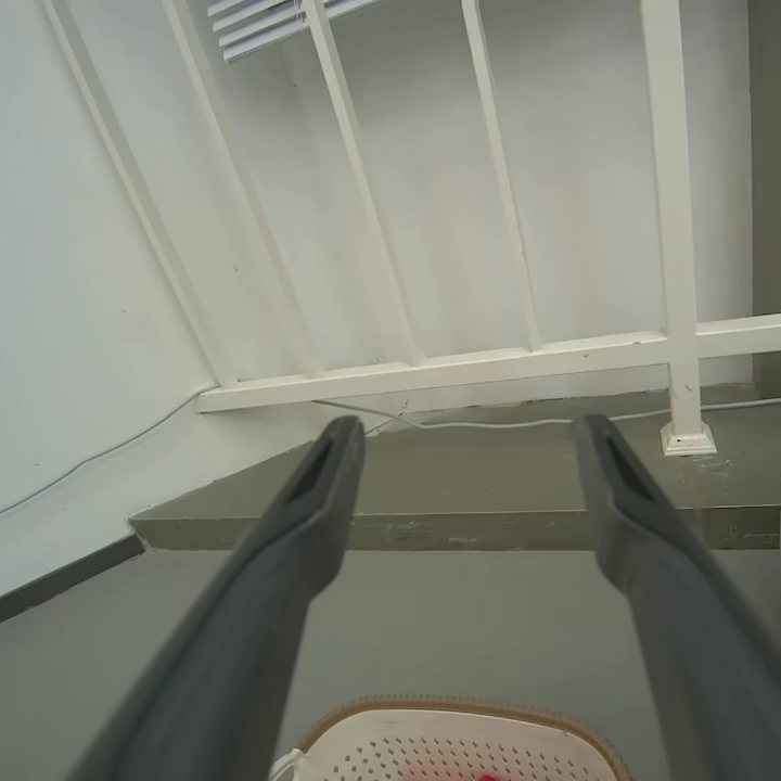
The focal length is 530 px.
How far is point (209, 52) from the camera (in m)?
0.811
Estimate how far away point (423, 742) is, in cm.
45.9
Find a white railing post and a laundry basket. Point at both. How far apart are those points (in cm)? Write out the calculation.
White railing post: pixel (689, 440), depth ≈ 76.0 cm
Laundry basket: pixel (389, 739), depth ≈ 46.4 cm
Gap in the image plane ≈ 46.2 cm
Depth gap = 76.0 − 46.4 = 29.6 cm
Distance = √(gap in the image plane² + depth gap²) = √(46.2² + 29.6²) = 54.9 cm
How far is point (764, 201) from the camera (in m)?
0.759
